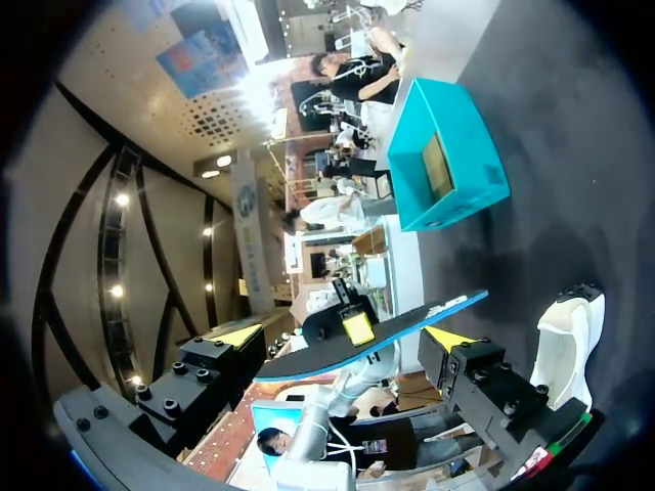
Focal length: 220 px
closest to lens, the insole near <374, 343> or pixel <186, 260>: The insole near <374, 343>
